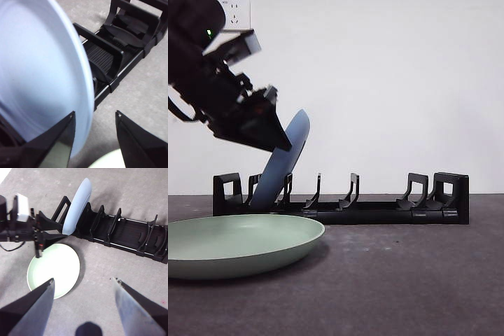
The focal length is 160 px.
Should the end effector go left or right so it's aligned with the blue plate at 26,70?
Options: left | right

left

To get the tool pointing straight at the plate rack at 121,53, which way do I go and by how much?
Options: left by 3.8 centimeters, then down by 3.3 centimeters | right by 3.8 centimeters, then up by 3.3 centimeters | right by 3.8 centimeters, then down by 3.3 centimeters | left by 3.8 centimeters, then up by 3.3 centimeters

right by 3.8 centimeters, then up by 3.3 centimeters

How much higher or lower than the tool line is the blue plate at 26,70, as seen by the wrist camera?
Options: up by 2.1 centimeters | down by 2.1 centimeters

up by 2.1 centimeters

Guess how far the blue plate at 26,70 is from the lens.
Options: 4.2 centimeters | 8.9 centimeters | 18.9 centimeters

18.9 centimeters

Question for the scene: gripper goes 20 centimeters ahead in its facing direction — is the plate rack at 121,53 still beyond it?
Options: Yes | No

No

